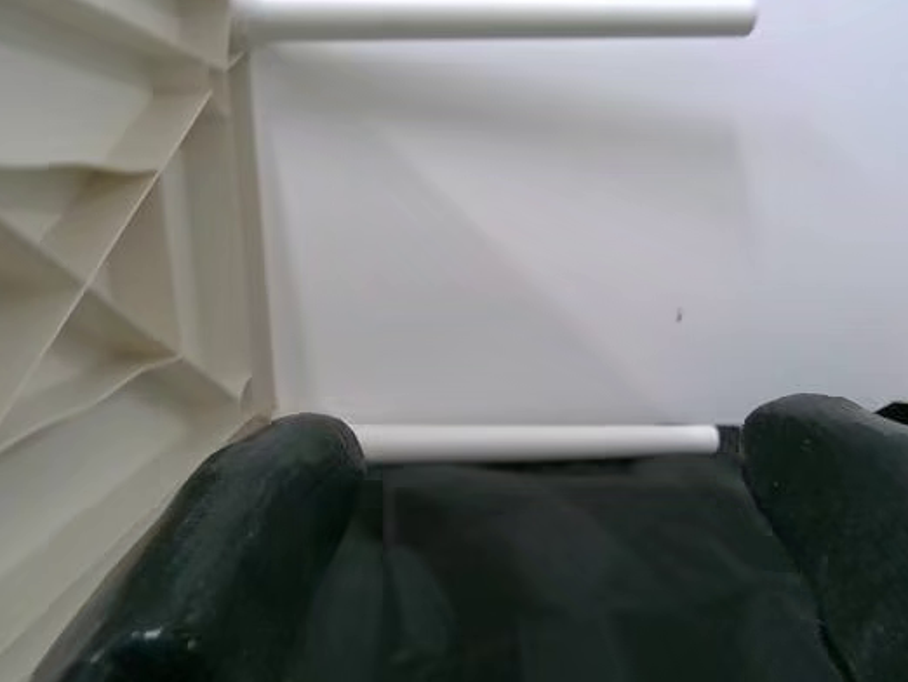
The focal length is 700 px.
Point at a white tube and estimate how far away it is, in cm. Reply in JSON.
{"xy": [487, 13], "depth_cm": 42.0}
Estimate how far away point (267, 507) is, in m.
0.07
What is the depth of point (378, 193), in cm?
55.3
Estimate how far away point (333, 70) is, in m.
0.52
